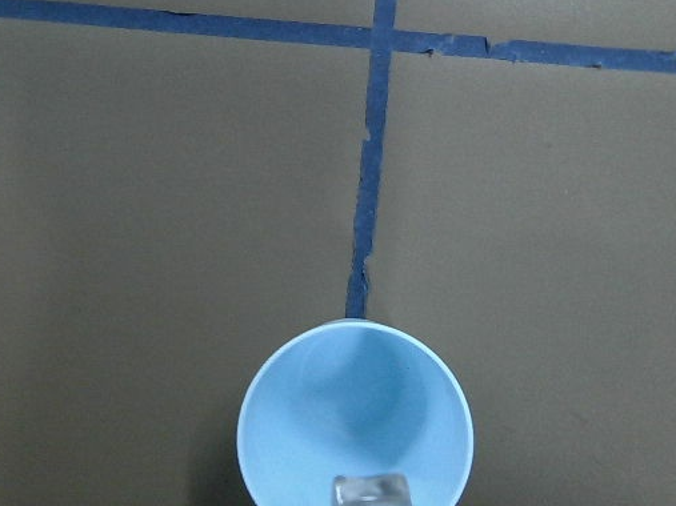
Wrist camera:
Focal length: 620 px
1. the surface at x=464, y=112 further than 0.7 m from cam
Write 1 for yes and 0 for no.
0
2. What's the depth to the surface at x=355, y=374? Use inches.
That's 11.0 in.
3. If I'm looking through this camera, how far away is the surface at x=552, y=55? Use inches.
Maybe 11.0 in.
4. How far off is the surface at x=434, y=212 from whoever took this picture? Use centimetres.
The surface at x=434, y=212 sits about 28.2 cm away.
